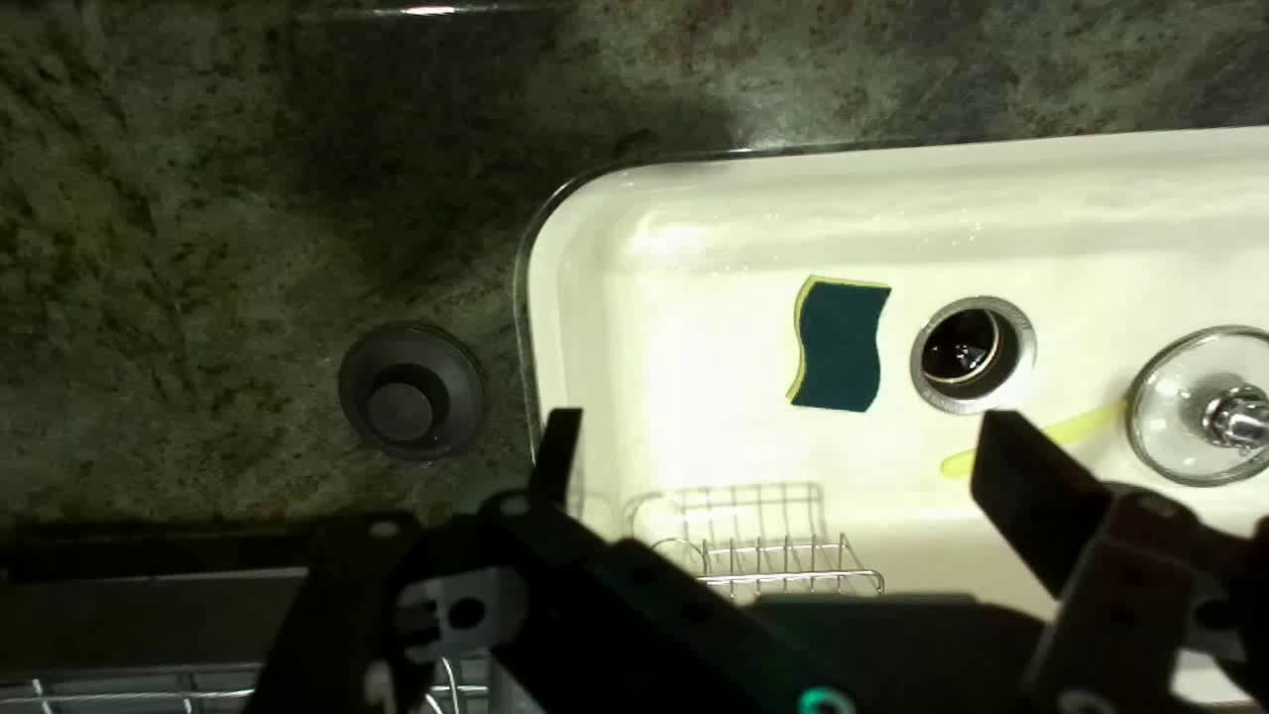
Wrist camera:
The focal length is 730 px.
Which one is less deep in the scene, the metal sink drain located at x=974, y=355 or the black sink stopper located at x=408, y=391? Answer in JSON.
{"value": "black sink stopper"}
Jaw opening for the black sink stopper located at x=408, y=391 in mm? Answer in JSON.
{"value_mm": 82}
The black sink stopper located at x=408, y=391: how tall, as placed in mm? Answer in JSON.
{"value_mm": 33}
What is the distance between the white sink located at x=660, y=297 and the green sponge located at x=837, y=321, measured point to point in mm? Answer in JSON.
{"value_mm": 157}
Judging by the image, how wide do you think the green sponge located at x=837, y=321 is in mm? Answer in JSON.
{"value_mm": 70}
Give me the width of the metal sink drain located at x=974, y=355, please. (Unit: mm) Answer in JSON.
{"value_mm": 107}
